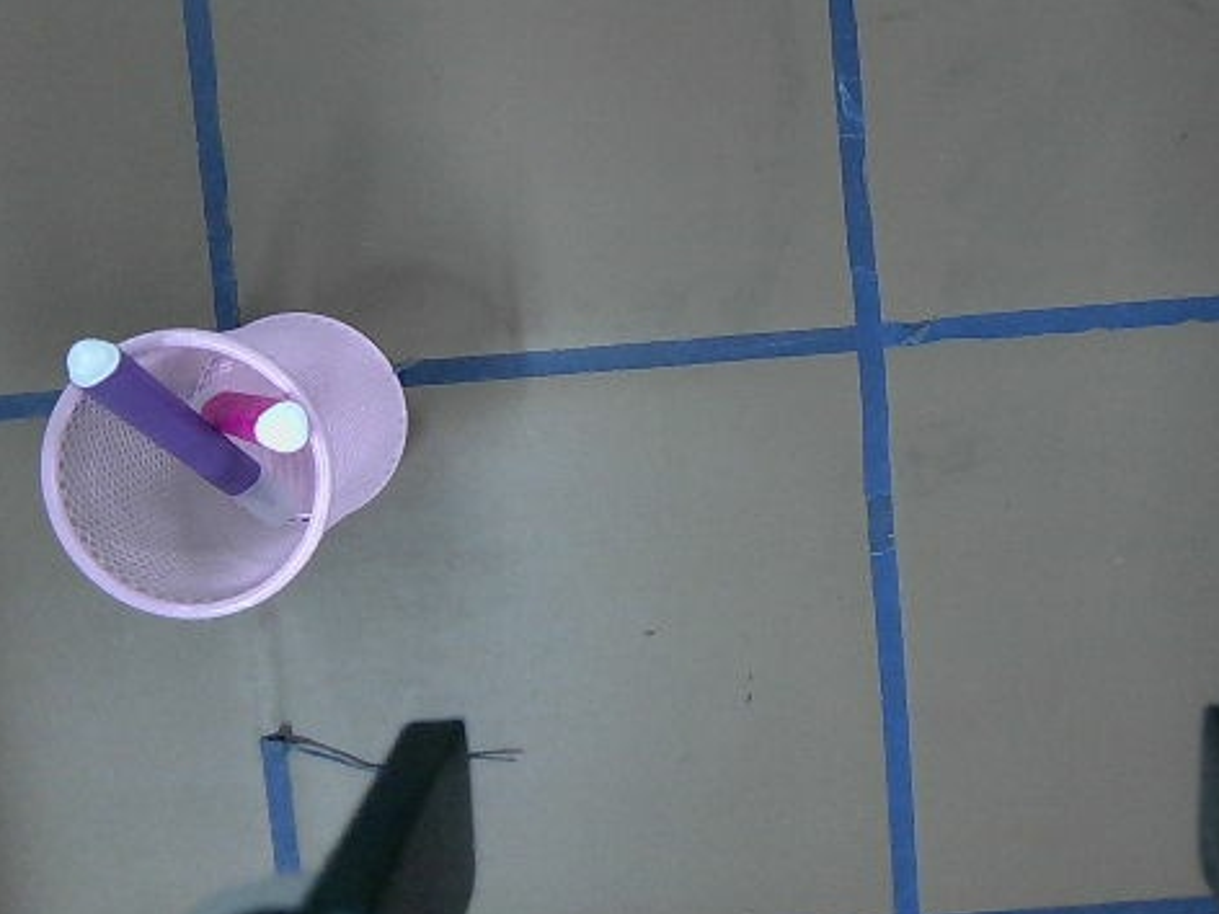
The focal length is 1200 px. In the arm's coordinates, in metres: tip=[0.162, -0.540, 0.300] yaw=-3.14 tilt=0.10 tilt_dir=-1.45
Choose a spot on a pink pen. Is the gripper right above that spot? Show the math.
Pink pen: at (264, 422)
Spot straight below the gripper: (782, 443)
Offset right in the image ~ -0.157 m
Offset up in the image ~ 0.023 m
Image right, in the arm's axes = (cos(yaw), sin(yaw)) = (cos(-3.14), sin(-3.14)) = (-1.000, -0.002)
Image up, in the arm's axes = (-sin(yaw), cos(yaw)) = (0.002, -1.000)
Move = offset right * image right + offset up * image up = -0.157 * (-1.000, -0.002) + 0.023 * (0.002, -1.000) = (0.157, -0.023) m
New position = tip + move = (0.162, -0.540) + (0.157, -0.023) = (0.319, -0.563) m
Length of the move = sqrt(0.157**2 + (-0.023)**2) = 0.159 m
Lined up (within 0.02 m)? 0.159 >= 0.02, so no
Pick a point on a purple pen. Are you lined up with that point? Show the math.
Purple pen: at (109, 378)
Spot straight below the gripper: (782, 443)
Offset right in the image ~ -0.196 m
Offset up in the image ~ 0.038 m
Image right, in the arm's axes = (cos(yaw), sin(yaw)) = (cos(-3.14), sin(-3.14)) = (-1.000, -0.002)
Image up, in the arm's axes = (-sin(yaw), cos(yaw)) = (0.002, -1.000)
Move = offset right * image right + offset up * image up = -0.196 * (-1.000, -0.002) + 0.038 * (0.002, -1.000) = (0.196, -0.038) m
New position = tip + move = (0.162, -0.540) + (0.196, -0.038) = (0.358, -0.578) m
Length of the move = sqrt(0.196**2 + (-0.038)**2) = 0.200 m
Lined up (within 0.02 m)? 0.200 >= 0.02, so no
